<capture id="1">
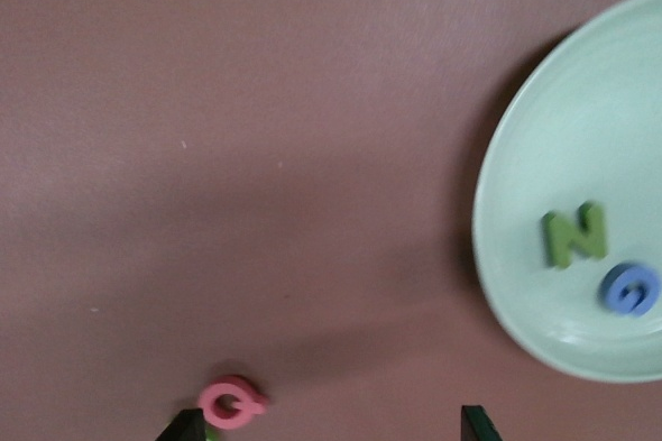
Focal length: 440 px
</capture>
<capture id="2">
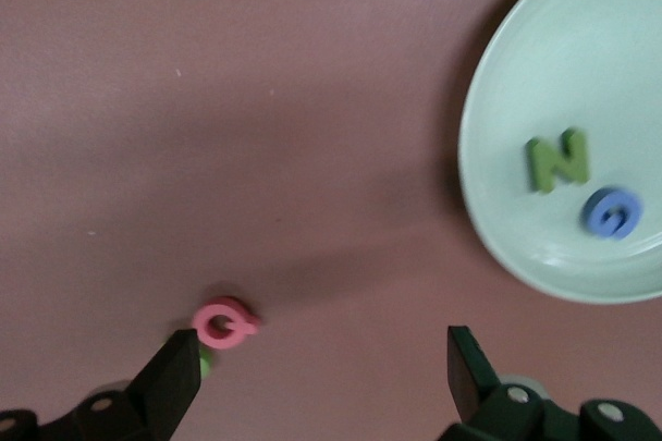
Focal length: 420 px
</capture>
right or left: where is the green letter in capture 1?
right

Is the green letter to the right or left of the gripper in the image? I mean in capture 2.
right

